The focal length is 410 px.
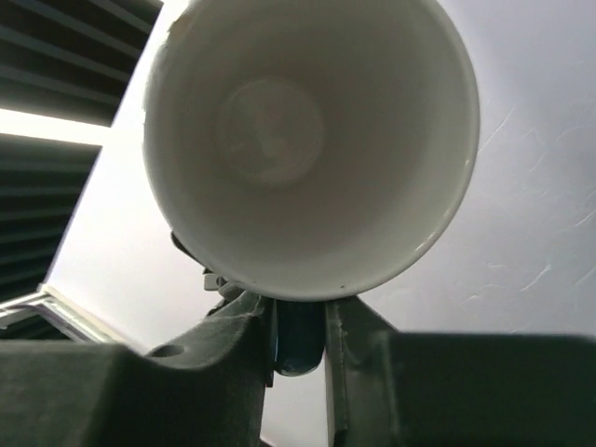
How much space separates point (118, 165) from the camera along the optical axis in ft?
2.664

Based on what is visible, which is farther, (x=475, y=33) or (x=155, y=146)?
(x=475, y=33)

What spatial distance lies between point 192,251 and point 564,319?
69.6 cm

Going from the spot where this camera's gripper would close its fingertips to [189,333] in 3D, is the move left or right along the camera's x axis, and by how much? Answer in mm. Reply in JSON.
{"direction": "left", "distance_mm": 24}

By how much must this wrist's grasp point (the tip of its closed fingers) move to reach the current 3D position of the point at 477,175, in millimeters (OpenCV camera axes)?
(284, -95, 476)

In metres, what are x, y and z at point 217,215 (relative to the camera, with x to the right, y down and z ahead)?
(-0.023, -0.002, 0.119)

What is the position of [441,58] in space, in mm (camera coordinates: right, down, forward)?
(37, -43, 102)

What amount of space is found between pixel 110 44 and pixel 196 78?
2431mm

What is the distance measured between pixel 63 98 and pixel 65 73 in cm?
13.1

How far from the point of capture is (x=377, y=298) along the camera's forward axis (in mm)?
690

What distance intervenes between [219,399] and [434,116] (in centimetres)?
9.1

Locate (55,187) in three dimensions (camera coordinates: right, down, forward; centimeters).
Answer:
(-136.7, -20.2, 235.1)

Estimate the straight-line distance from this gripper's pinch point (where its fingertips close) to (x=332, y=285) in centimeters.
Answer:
4.3

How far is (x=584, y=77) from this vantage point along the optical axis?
0.570m

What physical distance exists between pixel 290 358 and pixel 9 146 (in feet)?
7.649

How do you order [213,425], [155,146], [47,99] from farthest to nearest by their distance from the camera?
[47,99], [155,146], [213,425]

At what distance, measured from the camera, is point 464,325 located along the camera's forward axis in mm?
654

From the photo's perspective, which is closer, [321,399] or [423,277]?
[423,277]

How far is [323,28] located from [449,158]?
0.051 metres

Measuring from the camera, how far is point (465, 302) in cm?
65.0

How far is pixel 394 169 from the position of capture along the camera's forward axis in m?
0.124

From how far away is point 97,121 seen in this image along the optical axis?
236.0 centimetres

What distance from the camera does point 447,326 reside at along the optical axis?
661 mm

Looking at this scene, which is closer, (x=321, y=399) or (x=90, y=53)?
(x=321, y=399)

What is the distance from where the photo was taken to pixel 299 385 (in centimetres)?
75.0

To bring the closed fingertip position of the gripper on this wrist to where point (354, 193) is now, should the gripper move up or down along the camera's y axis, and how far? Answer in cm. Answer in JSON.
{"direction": "up", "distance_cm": 2.9}

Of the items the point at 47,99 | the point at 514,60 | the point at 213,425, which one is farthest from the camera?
the point at 47,99
